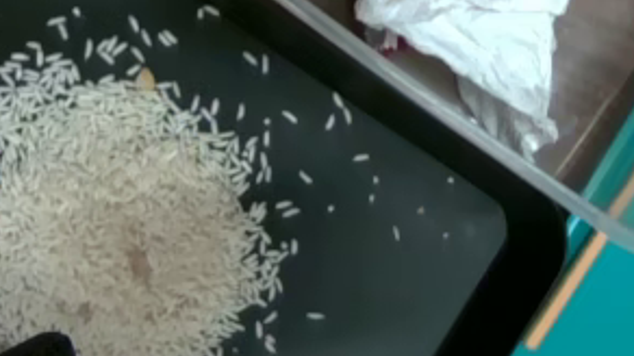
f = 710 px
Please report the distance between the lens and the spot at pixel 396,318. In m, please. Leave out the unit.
0.295
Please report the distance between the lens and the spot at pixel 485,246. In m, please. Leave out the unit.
0.295
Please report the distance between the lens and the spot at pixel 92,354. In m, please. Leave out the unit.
0.290
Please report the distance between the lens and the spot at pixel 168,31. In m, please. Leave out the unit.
0.284
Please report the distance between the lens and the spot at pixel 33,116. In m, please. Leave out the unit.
0.284
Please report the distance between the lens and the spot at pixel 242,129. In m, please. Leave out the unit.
0.287
